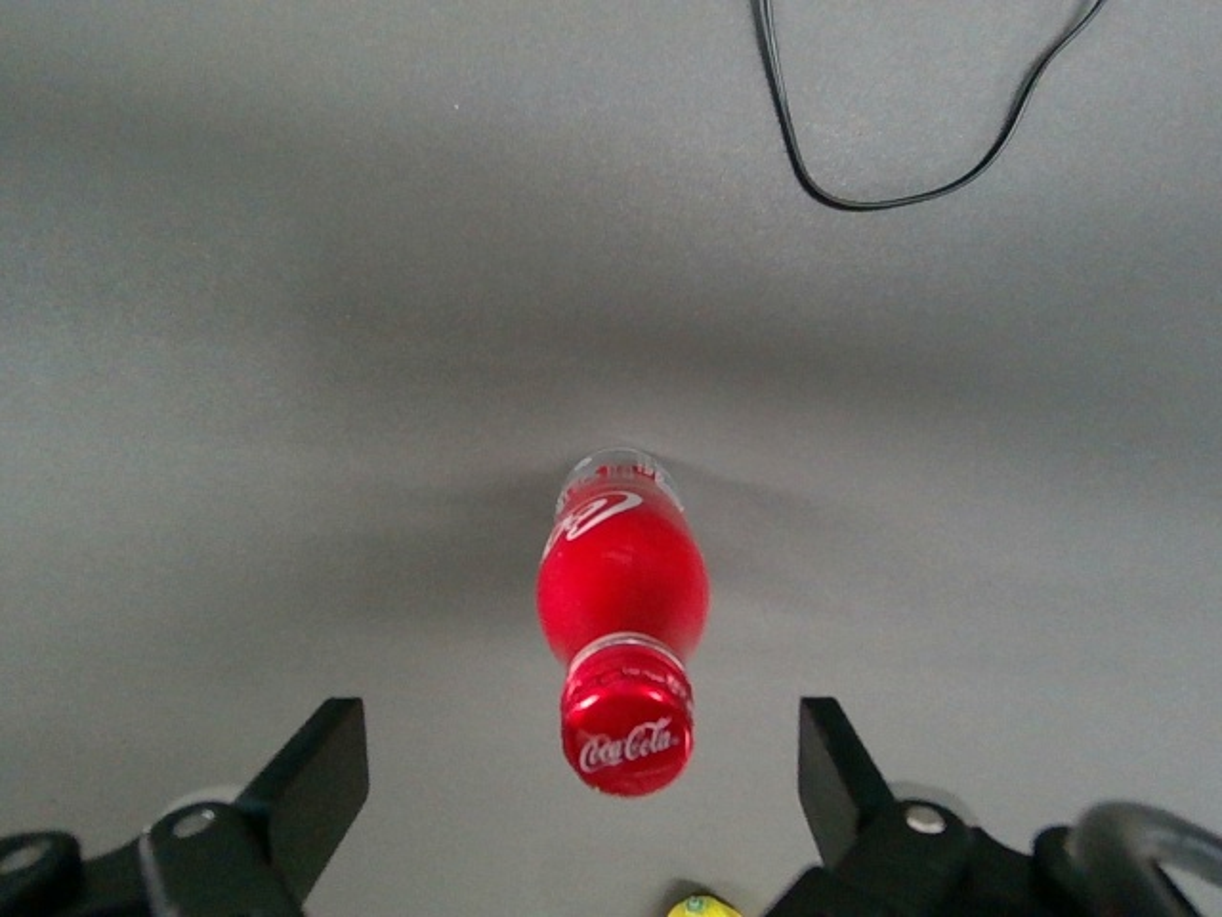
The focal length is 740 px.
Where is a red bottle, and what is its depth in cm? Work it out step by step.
Pixel: (621, 572)
Edges: (541, 622), (703, 622)
Apparent size = 703 − 541 = 162 px
Physical size ≈ 4.4 cm
Depth = focal length × physical size / apparent size = 740 × 4.4 / 162 = 20.1 cm
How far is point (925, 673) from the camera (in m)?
0.337
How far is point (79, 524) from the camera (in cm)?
31.4
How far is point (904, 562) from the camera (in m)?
0.327
